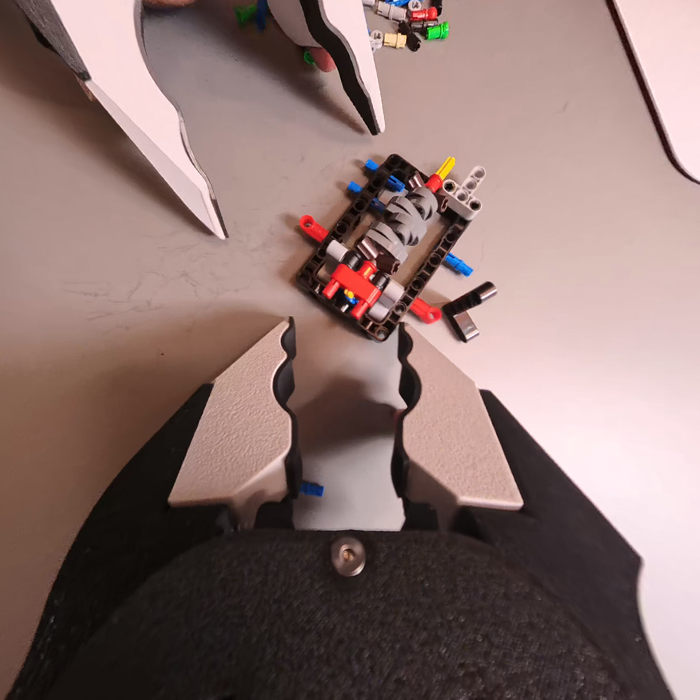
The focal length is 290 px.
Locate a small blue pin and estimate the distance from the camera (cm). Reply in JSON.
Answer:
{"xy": [312, 488], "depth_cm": 14.6}

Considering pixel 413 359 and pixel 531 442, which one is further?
pixel 413 359

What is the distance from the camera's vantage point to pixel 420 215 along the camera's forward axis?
0.145 meters

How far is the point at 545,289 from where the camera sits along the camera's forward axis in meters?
0.166

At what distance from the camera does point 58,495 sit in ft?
0.470

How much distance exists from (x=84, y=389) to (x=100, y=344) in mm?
24

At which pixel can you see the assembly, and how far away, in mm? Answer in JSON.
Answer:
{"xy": [386, 242], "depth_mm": 134}

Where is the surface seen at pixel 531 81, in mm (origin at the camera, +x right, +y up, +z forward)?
(107, 158, 173)

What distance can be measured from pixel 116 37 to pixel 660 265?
0.895 feet

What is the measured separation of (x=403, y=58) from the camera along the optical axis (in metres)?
0.169

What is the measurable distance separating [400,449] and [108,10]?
0.531 ft

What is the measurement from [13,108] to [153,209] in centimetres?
8.9

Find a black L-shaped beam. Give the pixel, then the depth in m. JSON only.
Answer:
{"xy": [467, 307], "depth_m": 0.137}

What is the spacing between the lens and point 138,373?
150mm

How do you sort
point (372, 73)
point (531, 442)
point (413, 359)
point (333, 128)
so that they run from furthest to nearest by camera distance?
point (333, 128) → point (372, 73) → point (413, 359) → point (531, 442)

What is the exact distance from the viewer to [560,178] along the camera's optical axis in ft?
0.559

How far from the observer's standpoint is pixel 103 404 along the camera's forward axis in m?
0.148

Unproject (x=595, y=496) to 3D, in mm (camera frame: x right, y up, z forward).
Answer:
(134, -80, 160)

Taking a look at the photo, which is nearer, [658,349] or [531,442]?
[531,442]

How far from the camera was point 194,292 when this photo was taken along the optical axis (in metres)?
0.154
